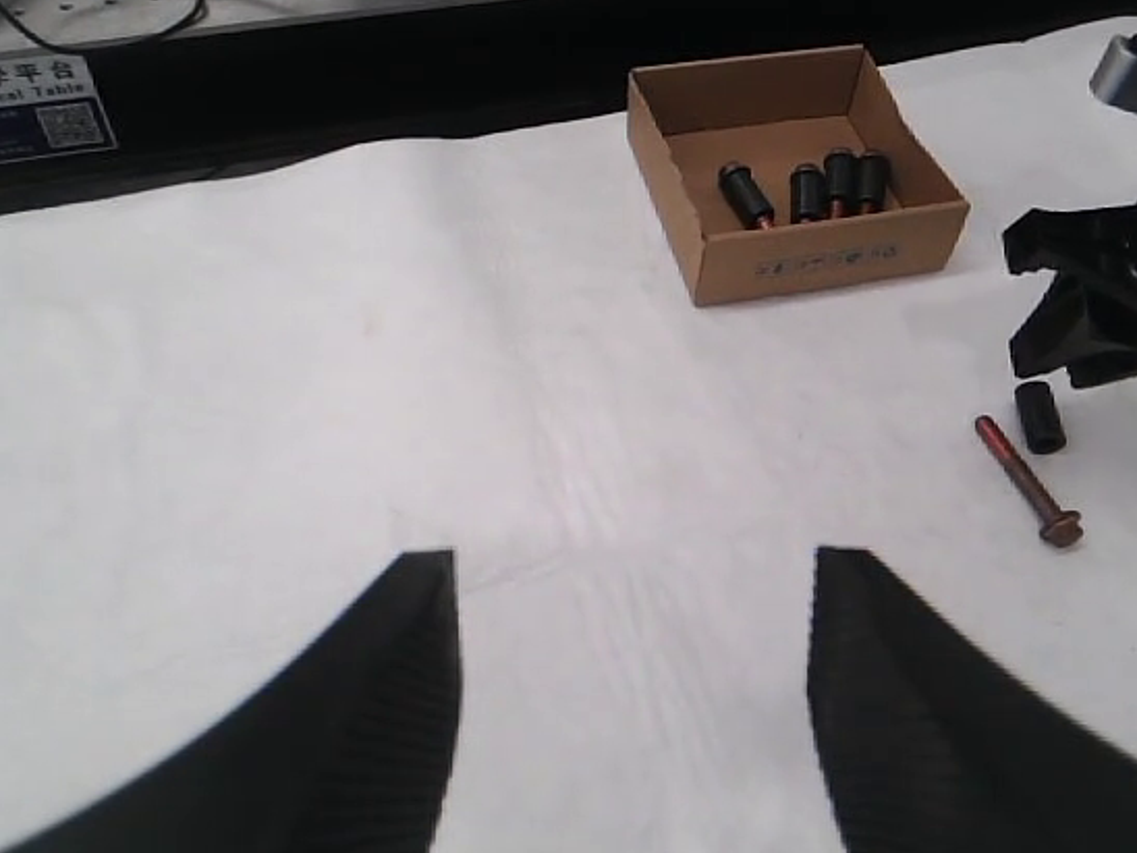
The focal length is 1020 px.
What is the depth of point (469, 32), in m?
0.654
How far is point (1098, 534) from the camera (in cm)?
49.3
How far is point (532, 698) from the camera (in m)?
0.431
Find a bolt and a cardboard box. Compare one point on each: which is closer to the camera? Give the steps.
Bolt: at (1063, 530), depth ≈ 47.8 cm
Cardboard box: at (772, 111), depth ≈ 66.0 cm
Depths: 47.8 < 66.0
Closer to the camera: bolt
